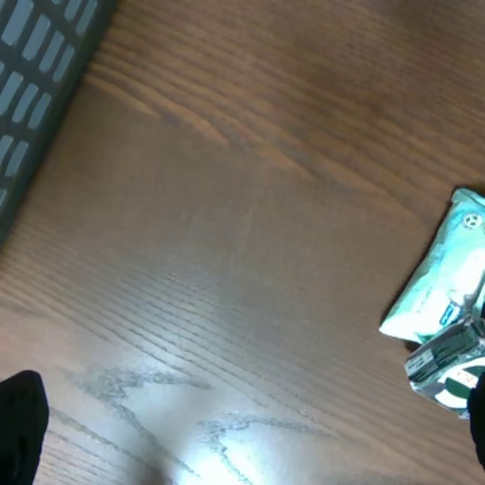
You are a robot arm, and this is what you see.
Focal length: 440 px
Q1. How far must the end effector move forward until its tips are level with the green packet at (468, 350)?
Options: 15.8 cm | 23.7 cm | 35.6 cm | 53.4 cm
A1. 15.8 cm

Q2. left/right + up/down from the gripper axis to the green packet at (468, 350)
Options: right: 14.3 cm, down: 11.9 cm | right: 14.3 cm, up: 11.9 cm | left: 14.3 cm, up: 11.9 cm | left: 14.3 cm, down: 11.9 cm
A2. right: 14.3 cm, down: 11.9 cm

